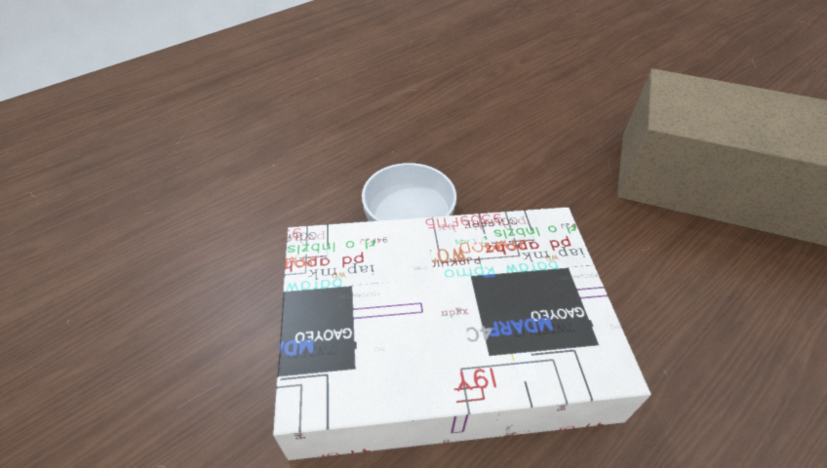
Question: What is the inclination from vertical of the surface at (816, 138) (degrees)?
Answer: 90

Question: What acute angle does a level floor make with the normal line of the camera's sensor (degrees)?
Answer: 49

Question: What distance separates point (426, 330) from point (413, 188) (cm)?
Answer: 15

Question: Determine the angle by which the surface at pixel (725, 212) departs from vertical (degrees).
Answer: 0

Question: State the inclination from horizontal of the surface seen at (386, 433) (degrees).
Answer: 90

